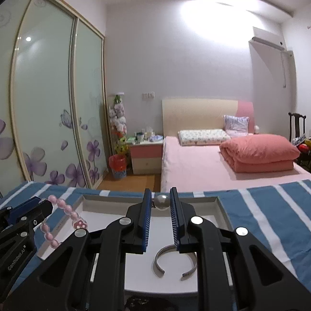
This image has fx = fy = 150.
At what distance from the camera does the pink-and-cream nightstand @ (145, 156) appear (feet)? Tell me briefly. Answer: Its depth is about 6.6 feet.
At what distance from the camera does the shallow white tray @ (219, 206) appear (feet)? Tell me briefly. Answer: Its depth is about 0.9 feet.
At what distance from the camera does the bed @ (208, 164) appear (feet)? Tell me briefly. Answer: Its depth is about 4.1 feet.
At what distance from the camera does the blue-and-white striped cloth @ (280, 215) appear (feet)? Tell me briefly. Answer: Its depth is about 0.7 feet.
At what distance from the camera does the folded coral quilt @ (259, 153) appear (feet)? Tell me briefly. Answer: Its depth is about 3.1 feet.
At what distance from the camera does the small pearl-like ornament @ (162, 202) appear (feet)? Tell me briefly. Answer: Its depth is about 0.4 feet.
